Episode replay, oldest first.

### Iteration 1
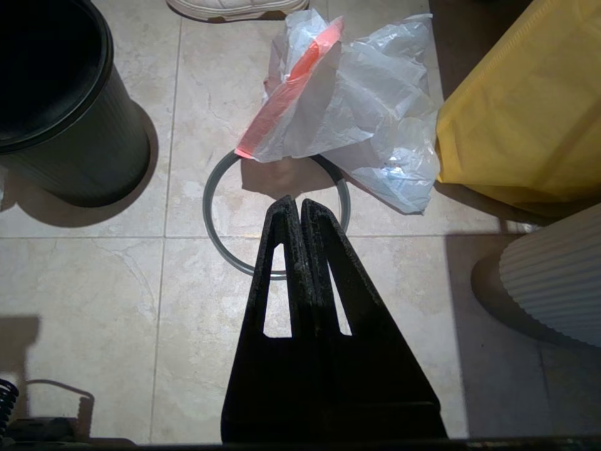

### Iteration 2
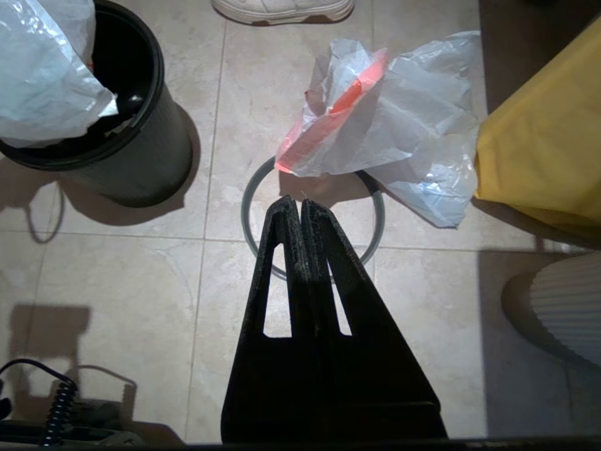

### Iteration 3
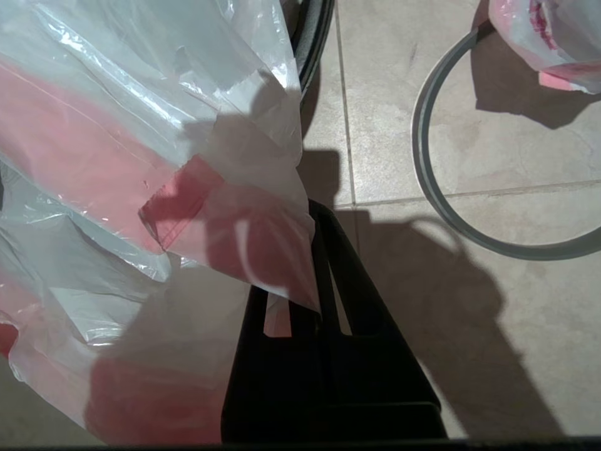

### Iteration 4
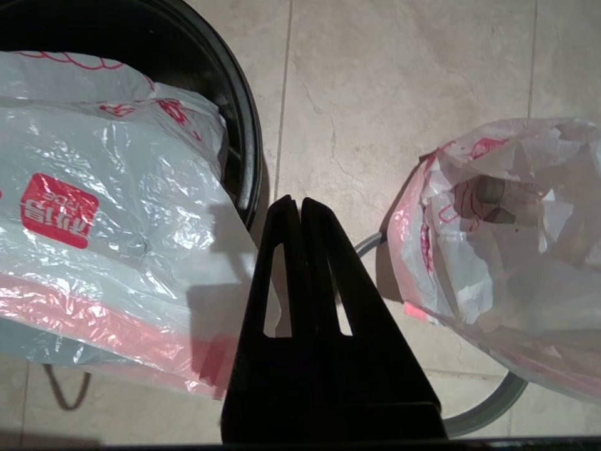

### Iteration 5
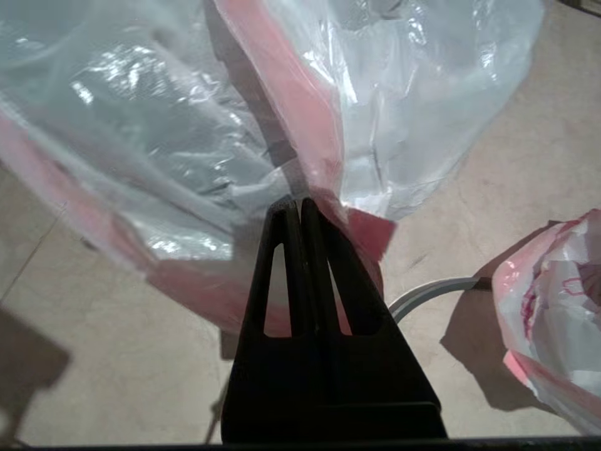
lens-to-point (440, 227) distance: 44.8 centimetres.
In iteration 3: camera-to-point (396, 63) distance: 42.7 centimetres.
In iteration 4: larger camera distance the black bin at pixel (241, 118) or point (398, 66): Point (398, 66).
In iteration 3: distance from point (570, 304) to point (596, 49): 26.6 centimetres.
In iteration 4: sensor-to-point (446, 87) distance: 51.7 centimetres.
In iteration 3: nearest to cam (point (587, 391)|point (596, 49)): Point (596, 49).
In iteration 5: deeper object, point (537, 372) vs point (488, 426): Point (488, 426).
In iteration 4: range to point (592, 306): 24.0 centimetres.
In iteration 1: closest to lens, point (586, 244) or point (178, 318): Point (586, 244).
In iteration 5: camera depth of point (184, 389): 42.1 centimetres.
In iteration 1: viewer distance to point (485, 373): 65.5 centimetres.
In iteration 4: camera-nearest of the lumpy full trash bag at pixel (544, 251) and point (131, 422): The lumpy full trash bag at pixel (544, 251).
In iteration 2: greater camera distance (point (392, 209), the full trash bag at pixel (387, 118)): Point (392, 209).
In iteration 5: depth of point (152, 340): 42.9 centimetres.
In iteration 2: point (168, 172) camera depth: 67.2 centimetres.
